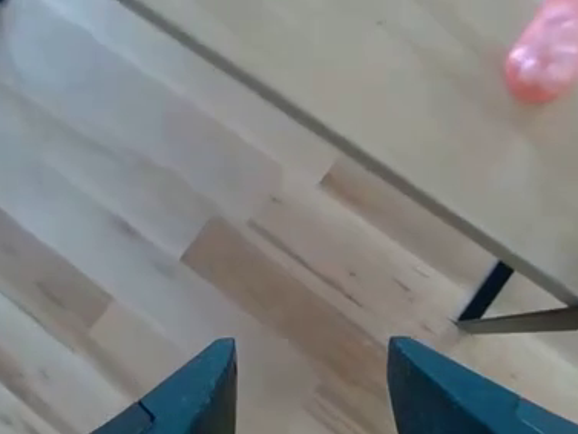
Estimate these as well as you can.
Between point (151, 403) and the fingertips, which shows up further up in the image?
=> the fingertips
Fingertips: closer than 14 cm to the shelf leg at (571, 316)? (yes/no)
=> yes
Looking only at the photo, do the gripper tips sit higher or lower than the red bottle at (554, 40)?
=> lower
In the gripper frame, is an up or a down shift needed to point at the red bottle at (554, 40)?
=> up
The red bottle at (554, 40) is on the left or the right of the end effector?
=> right
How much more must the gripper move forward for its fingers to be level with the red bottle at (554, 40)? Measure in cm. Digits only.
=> 7.9
